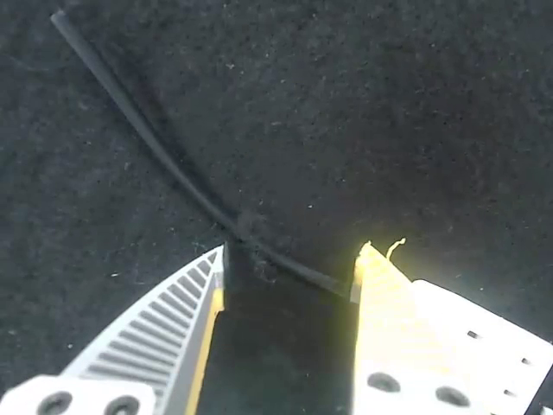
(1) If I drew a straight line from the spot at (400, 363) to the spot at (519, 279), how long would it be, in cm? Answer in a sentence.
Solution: The spot at (519, 279) lies at a distance from the spot at (400, 363) of about 9.8 centimeters.
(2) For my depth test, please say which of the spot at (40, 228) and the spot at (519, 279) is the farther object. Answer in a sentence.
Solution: Measured from the camera, the farther of the spot at (40, 228) and the spot at (519, 279) is the spot at (519, 279).
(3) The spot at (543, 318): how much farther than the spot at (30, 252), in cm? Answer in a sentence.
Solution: The extra depth of the spot at (543, 318) over the spot at (30, 252) is 2.9 centimeters.
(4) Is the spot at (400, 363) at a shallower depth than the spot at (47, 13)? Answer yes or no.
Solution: Yes
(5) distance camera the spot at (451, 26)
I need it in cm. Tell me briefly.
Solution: The depth at the spot at (451, 26) is 13.6 centimeters.
